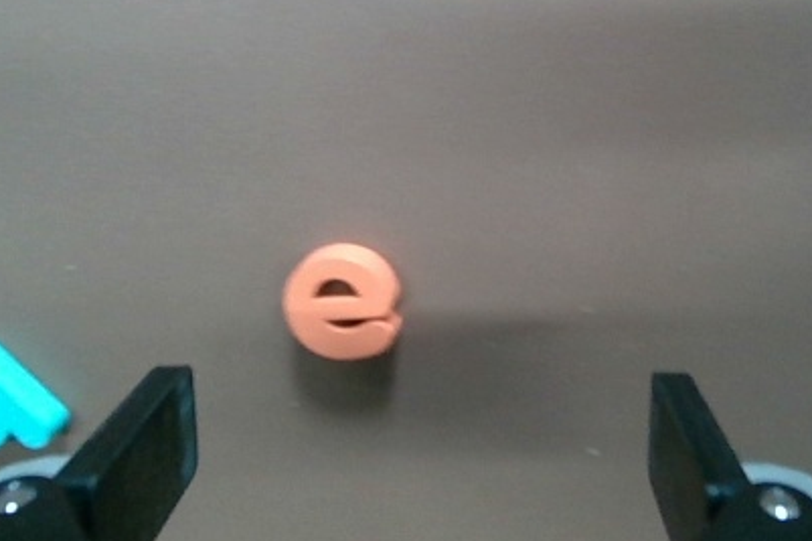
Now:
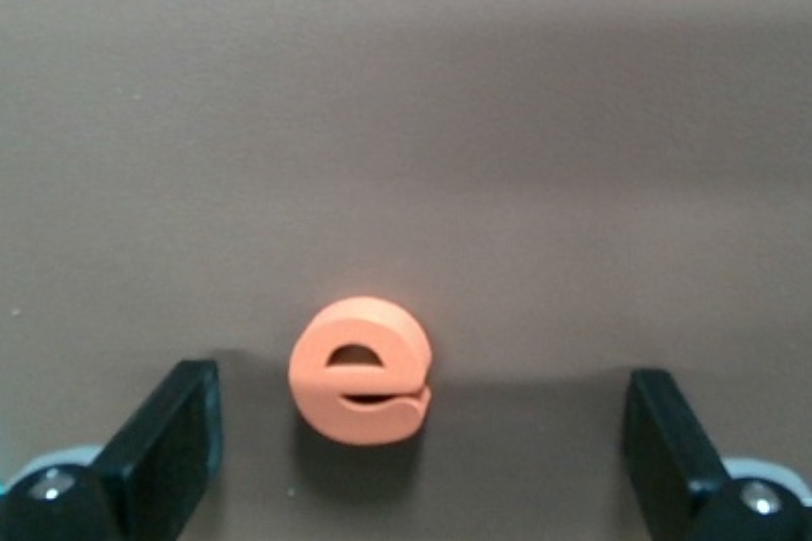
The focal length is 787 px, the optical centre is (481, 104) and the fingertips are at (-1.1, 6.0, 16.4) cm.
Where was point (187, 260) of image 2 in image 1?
[202, 218]
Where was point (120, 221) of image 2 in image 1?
[148, 191]
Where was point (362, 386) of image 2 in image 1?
[341, 313]
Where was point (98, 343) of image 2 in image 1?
[136, 288]
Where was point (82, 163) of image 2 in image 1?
[115, 146]
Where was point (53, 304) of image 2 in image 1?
[99, 259]
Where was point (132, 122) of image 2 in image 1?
[153, 112]
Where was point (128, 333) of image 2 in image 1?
[159, 279]
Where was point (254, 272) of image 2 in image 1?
[255, 225]
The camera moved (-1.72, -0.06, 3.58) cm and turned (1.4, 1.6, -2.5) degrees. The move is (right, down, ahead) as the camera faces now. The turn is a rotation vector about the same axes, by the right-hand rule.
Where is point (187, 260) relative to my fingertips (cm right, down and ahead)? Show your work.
Match in image 1: (202, 218)
Lens distortion: small
With the camera's turn undone = (202, 218) rotated by (-1.4, -1.6, 2.5) degrees = (171, 226)
Disparity in y = 226 − 260 = -34 px
Pixels from centre = 226 − 104 = 122 px
Depth = (focal length × move down − pixels from centre × move ahead) / disparity = (787 × (-0.06) − 122 × 3.58) / (-34) = (-47.22 − 436.76) / (-34) = -483.98 / (-34) = 14.2 cm
Right of the camera = (x − centre x) × depth / focal length = (187 − 481) × 14.2 / 787 = -5.3 cm
Down from the camera = (y − centre y) × depth / focal length = (260 − 104) × 14.2 / 787 = 2.8 cm
From the fingertips = (right, down, depth) − fingertips = (-5.3, 2.8, 14.2) − (-1.1, 6.0, 16.4) = (-4.2, -3.2, -2.2) cm
Would the fingertips close on that exact spot? no
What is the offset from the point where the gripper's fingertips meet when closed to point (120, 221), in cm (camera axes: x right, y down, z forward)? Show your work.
Match in image 1: (148, 191)
Lens distortion: small
With the camera's turn undone = (148, 191) rotated by (-1.4, -1.6, 2.5) degrees = (117, 196)
Disparity in y = 196 − 221 = -25 px
Pixels from centre = 196 − 104 = 92 px
Depth = (focal length × move down − pixels from centre × move ahead) / disparity = (787 × (-0.06) − 92 × 3.58) / (-25) = (-47.22 − 329.36) / (-25) = -376.58 / (-25) = 15.1 cm
Right of the camera = (x − centre x) × depth / focal length = (120 − 481) × 15.1 / 787 = -6.9 cm
Down from the camera = (y − centre y) × depth / focal length = (221 − 104) × 15.1 / 787 = 2.2 cm
From the fingertips = (right, down, depth) − fingertips = (-6.9, 2.2, 15.1) − (-1.1, 6.0, 16.4) = (-5.8, -3.8, -1.3) cm
Would the fingertips close on that exact spot? no
